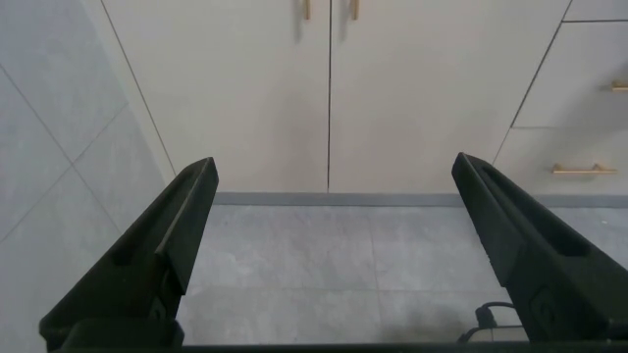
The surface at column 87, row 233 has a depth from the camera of 57.7cm.
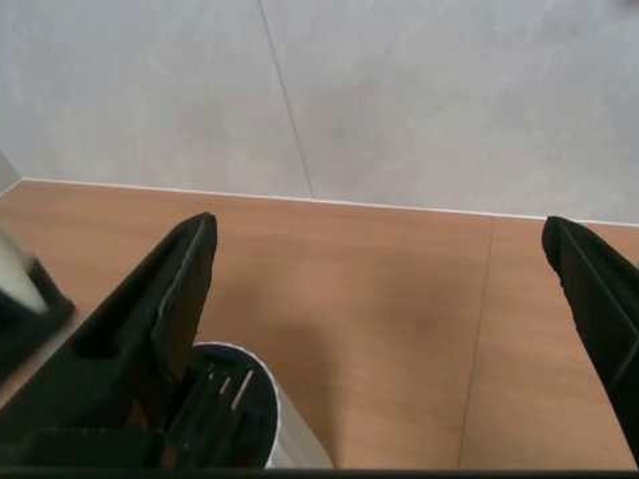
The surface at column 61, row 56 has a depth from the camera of 77.9cm.
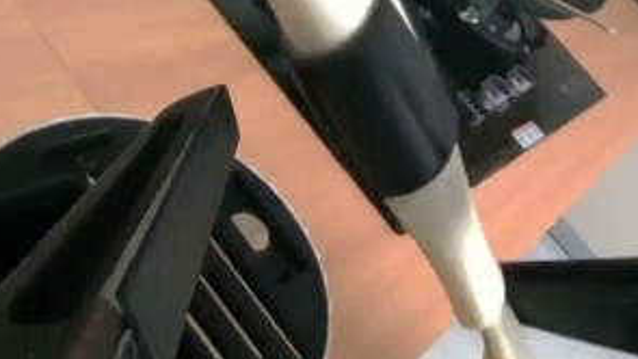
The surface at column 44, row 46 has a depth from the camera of 55.9cm.
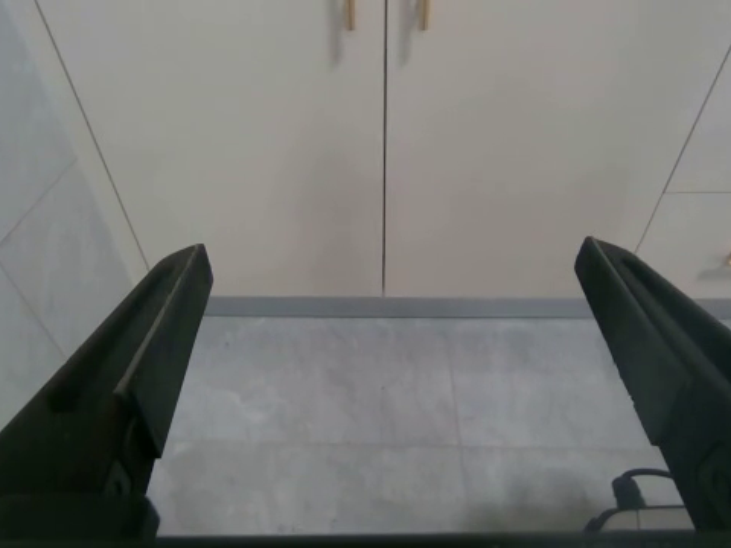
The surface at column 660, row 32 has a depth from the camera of 59.7cm.
